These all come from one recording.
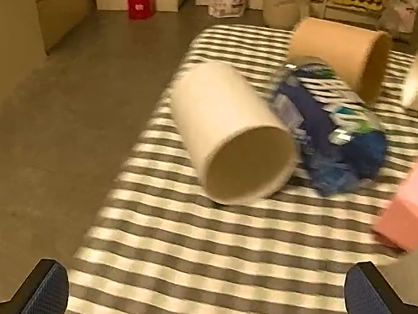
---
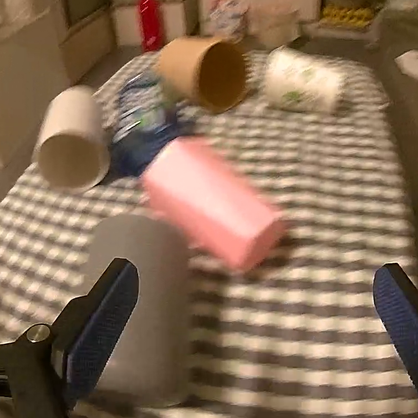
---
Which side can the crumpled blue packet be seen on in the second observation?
left
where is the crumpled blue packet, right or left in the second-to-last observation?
right
